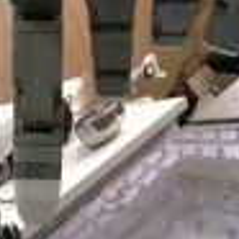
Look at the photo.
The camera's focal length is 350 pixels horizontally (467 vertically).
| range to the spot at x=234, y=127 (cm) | 31.4 |
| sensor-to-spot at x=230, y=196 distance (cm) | 22.8 |
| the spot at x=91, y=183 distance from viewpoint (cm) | 63.0 |
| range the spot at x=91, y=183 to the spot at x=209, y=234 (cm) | 44.0 |
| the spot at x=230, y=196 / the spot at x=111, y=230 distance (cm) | 8.6 |
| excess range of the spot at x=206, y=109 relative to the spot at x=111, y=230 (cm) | 13.0 |
